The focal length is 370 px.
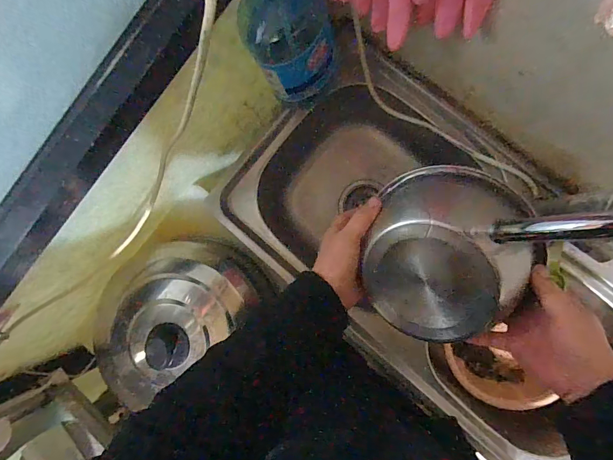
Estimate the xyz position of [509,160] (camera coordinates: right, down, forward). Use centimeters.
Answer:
(30.3, -10.4, 56.0)

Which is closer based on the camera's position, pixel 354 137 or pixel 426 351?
pixel 426 351

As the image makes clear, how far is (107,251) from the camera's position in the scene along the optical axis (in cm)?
62.3

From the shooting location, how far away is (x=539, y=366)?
404 mm

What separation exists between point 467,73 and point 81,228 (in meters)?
0.579

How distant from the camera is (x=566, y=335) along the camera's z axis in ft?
1.240

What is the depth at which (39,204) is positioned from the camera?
0.386 meters

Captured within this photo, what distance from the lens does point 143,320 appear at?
1.968ft

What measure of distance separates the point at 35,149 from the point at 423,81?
516 millimetres

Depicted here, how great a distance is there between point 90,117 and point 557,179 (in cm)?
59.3

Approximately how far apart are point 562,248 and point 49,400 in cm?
86.9

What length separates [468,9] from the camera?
0.362 metres

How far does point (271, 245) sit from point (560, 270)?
45.2cm

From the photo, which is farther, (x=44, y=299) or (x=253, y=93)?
(x=253, y=93)

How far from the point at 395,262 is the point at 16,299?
1.706 feet

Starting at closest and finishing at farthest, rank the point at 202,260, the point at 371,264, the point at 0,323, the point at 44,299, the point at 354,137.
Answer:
the point at 371,264 < the point at 0,323 < the point at 44,299 < the point at 202,260 < the point at 354,137

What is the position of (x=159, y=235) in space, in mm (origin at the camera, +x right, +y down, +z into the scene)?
(-289, 11, 727)

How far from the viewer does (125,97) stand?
37.6 cm

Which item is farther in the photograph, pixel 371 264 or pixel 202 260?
pixel 202 260

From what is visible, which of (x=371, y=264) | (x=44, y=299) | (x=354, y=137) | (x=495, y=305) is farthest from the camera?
(x=354, y=137)

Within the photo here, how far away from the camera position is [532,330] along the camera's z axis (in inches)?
16.34

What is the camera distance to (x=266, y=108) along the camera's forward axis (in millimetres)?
741

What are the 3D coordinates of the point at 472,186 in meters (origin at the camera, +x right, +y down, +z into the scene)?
(0.190, -0.050, 0.431)
